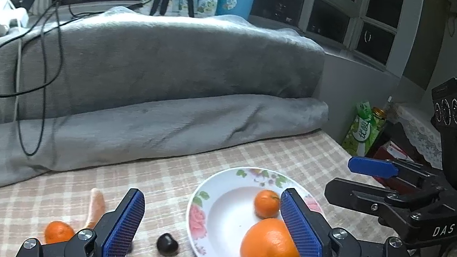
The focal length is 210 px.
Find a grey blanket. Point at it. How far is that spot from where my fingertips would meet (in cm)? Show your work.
Where the fingertips would meet: at (212, 189), depth ≈ 13.1 cm
Grey blanket: at (117, 134), depth ≈ 28.0 cm
Forward = object depth - fingertip depth = 28.0 - 13.1 = 14.9 cm
Right of the fingertips ≈ -13.4 cm
Down from the fingertips ≈ -3.4 cm
Distance = sqrt(forward^2 + right^2 + down^2) = sqrt(14.9^2 + (-13.4)^2 + (-3.4)^2) = 20.3 cm
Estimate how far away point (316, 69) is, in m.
0.438
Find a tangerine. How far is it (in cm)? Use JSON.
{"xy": [267, 200], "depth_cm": 24.8}
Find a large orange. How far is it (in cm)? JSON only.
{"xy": [269, 254], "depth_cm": 15.7}
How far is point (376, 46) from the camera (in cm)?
136.3
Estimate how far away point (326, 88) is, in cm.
51.1
